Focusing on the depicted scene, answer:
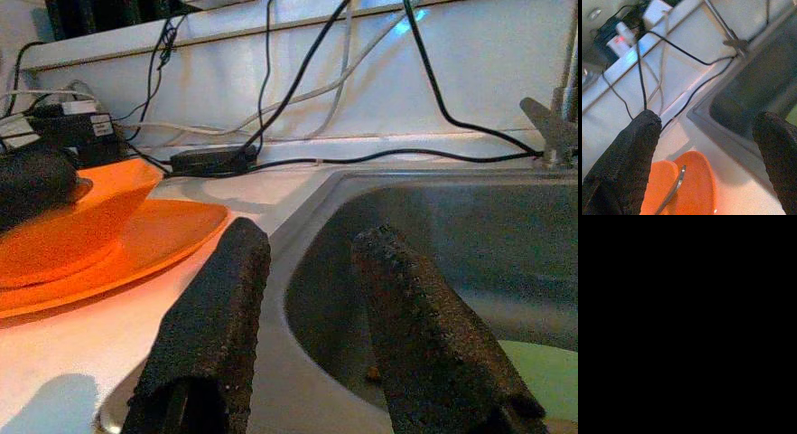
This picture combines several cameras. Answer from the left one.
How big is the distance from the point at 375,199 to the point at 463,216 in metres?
0.108

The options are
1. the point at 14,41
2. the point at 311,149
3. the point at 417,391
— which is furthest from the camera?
the point at 14,41

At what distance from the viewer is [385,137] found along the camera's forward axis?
0.532 meters

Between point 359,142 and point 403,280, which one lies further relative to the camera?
point 359,142

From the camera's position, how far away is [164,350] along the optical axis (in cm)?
6.0

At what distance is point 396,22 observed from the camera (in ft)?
1.385

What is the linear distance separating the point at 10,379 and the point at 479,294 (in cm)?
46.1

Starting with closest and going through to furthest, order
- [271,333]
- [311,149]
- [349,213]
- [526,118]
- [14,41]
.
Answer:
[271,333]
[349,213]
[526,118]
[311,149]
[14,41]

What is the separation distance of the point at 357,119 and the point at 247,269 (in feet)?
1.634

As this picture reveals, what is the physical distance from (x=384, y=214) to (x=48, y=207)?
1.234 feet

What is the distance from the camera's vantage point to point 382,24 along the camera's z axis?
470 millimetres

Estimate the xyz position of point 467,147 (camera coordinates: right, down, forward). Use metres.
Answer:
(0.244, -0.090, 0.485)

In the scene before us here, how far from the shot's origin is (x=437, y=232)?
0.444 metres

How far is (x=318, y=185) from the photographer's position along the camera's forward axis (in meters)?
0.464

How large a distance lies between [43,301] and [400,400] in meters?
0.226

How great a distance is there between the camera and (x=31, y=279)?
0.240 meters

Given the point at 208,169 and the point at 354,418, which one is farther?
the point at 208,169

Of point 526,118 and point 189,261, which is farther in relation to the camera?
point 526,118

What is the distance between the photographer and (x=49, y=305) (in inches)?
8.44

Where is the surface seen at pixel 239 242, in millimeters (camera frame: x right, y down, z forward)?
(-12, 7, 88)

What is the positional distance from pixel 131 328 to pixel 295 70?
17.40 inches

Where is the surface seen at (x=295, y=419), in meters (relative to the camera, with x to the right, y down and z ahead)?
(0.003, 0.078, 0.137)

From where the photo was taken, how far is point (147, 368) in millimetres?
59
